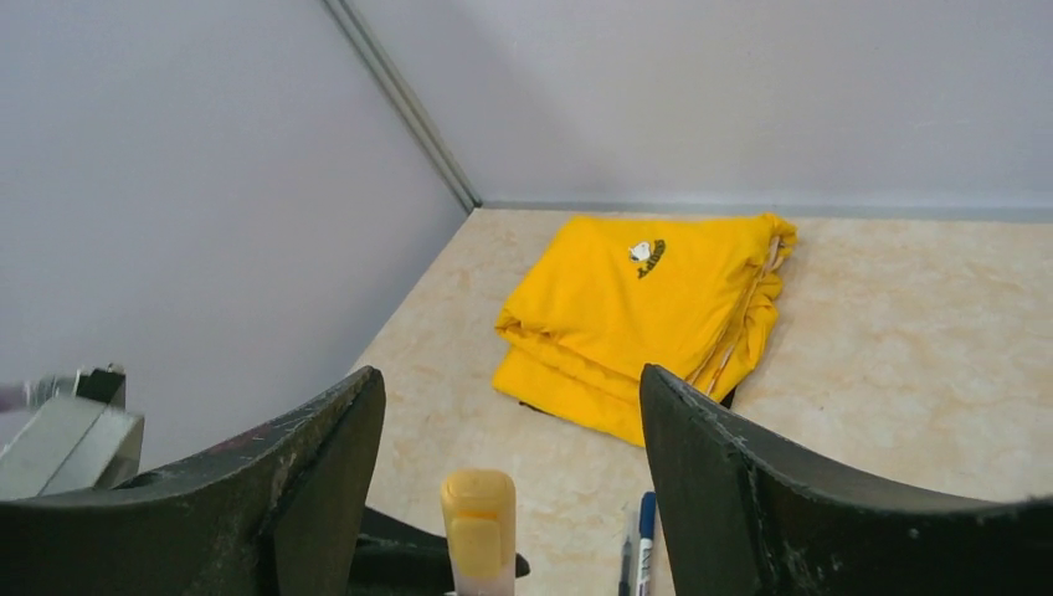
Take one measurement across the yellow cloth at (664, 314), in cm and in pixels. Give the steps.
Actual span ≈ 27.8 cm
Endpoints: (532, 268), (763, 350)
Apparent span = √((763 − 532)² + (350 − 268)²) = 245 px
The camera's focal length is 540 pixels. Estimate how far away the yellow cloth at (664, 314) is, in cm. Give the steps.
Distance from the camera = focal length × actual span / apparent span = 540 × 27.8 / 245 = 61.3 cm
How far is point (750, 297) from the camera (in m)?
0.54
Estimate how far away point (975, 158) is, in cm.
51.5
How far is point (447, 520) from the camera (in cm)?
16.8
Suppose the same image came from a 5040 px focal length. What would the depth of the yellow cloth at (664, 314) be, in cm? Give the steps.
Distance from the camera = focal length × actual span / apparent span = 5040 × 27.8 / 245 = 571.9 cm
